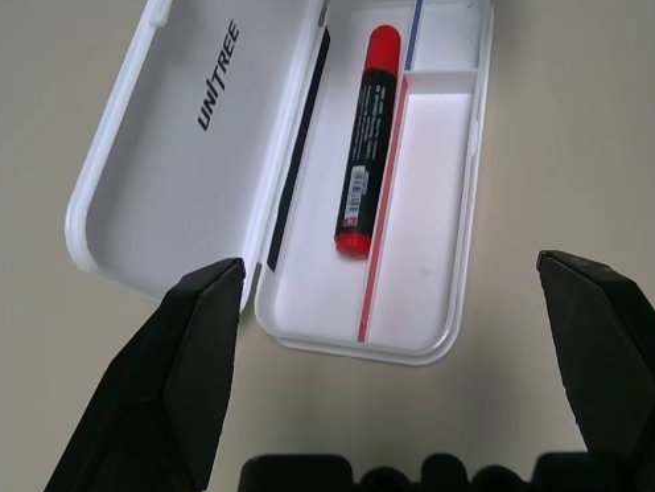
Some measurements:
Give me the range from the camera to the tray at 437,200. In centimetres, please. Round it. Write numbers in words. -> twenty-three centimetres
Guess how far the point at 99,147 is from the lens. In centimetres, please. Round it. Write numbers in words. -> seventeen centimetres
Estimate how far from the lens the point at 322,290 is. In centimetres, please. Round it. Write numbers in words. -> twenty-three centimetres
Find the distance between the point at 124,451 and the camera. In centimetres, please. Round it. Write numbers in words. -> seven centimetres
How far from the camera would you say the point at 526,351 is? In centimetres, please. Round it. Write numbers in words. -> twenty centimetres
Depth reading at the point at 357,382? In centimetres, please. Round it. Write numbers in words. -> twenty-one centimetres
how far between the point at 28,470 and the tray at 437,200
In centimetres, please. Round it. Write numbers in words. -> twenty-two centimetres
